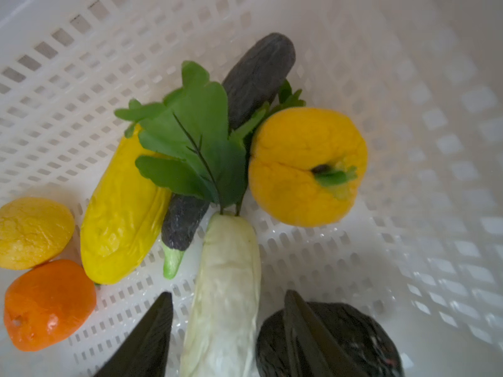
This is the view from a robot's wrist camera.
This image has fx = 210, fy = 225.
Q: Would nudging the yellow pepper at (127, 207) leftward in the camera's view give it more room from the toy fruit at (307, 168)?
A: Yes.
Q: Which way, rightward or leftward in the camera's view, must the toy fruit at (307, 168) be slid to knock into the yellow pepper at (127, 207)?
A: Leftward.
